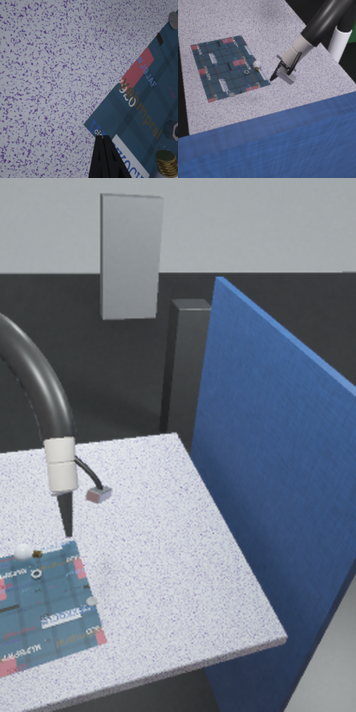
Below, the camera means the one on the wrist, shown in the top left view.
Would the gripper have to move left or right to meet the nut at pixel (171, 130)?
Right
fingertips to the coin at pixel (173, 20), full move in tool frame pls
92 mm to the right; 87 mm up; 107 mm forward
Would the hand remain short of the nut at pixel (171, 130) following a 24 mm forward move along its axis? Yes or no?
Yes
